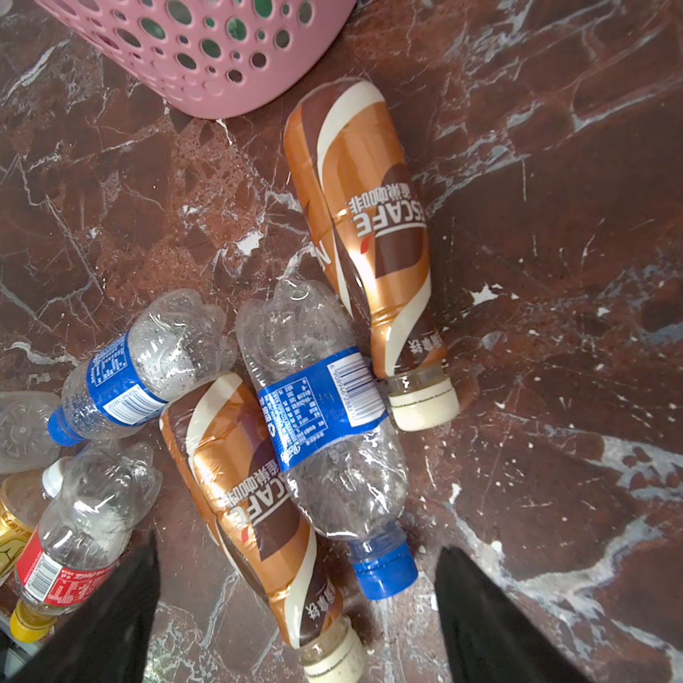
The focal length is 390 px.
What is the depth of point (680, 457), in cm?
16.6
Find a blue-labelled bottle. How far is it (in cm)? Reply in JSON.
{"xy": [330, 428], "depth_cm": 19.7}
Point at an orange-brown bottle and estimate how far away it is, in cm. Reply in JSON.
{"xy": [349, 172], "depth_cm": 18.1}
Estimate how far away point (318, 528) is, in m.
0.197
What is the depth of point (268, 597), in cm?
20.0
